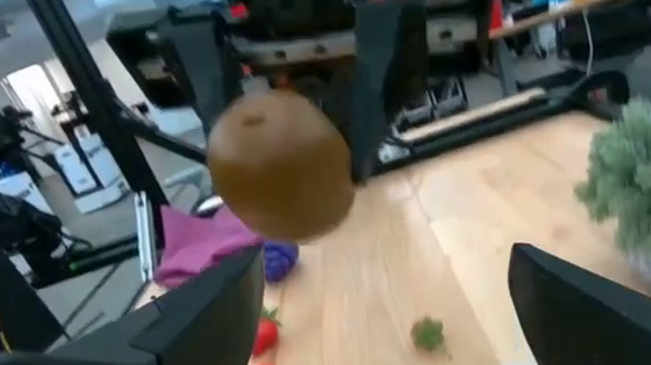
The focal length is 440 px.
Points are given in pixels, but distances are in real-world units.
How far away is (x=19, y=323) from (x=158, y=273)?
2260mm

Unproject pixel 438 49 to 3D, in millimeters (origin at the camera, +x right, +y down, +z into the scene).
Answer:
(56, -66, 217)

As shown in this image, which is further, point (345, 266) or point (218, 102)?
point (345, 266)

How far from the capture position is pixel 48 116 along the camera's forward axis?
15.050 feet

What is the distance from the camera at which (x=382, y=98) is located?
0.18 metres

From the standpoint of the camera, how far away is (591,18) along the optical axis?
100.46 inches

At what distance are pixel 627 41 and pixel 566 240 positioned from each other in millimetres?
2892

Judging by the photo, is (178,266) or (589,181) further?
(178,266)

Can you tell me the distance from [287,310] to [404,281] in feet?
0.43

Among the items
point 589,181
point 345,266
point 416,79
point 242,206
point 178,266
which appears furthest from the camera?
point 178,266

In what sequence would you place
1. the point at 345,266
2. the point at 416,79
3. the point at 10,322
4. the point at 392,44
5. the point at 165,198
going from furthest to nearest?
the point at 10,322 → the point at 165,198 → the point at 345,266 → the point at 416,79 → the point at 392,44

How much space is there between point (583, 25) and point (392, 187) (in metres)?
2.60

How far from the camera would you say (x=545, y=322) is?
8.7 cm

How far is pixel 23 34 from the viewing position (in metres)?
4.46

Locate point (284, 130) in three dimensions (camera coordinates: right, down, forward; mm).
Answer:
(-13, -17, 145)

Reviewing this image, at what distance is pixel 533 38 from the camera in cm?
384.8

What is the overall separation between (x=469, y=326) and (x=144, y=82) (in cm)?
30.6

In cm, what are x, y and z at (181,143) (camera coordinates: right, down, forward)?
(-23.6, -6.5, 73.4)

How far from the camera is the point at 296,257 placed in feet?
1.82

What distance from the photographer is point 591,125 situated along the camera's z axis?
2.079 ft

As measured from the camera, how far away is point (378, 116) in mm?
179

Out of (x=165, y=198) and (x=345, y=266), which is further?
(x=165, y=198)

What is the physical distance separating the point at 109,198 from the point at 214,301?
5.36m
